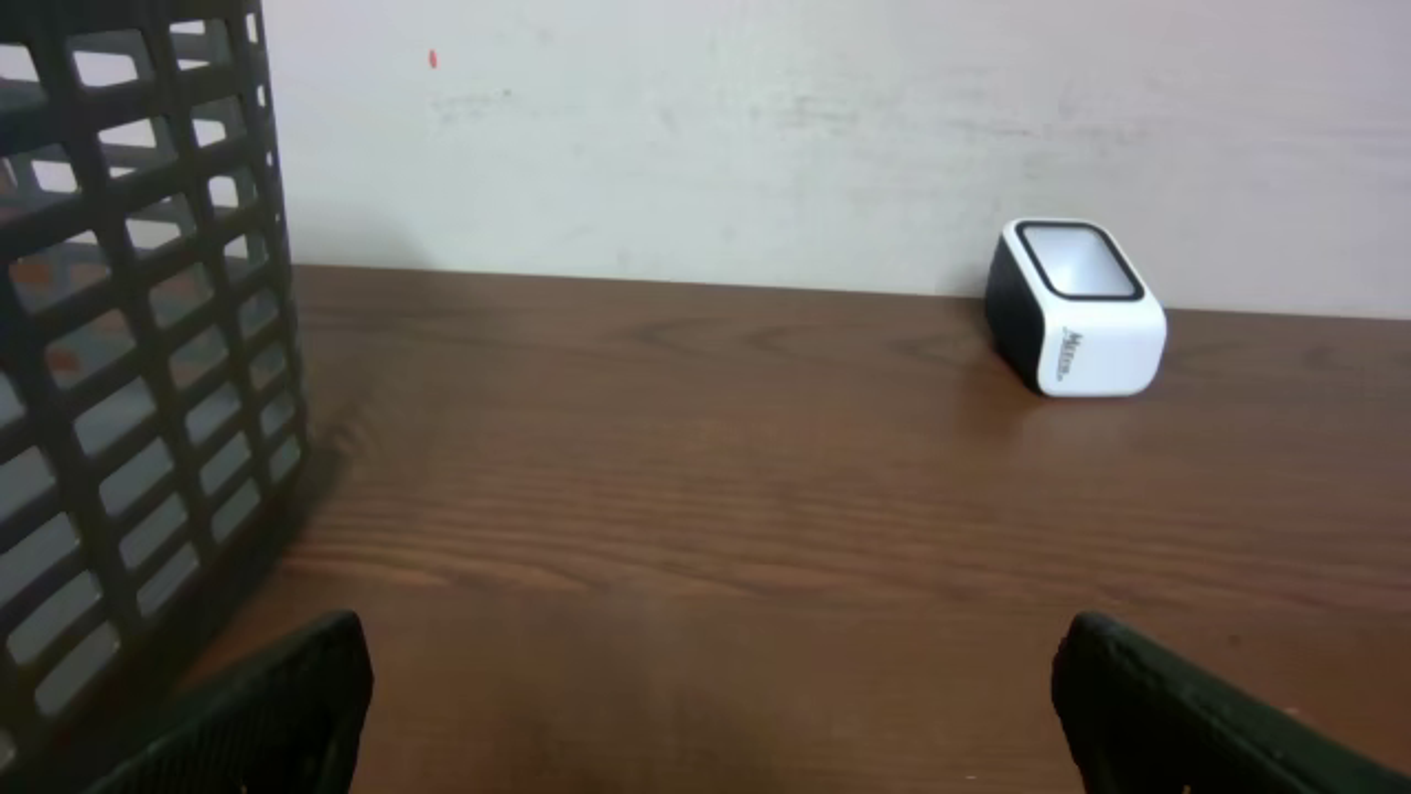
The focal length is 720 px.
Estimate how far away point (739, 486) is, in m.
0.384
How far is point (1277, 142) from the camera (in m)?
0.553
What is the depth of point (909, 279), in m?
0.608
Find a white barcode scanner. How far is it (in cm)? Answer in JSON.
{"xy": [1076, 309], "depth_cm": 45.7}
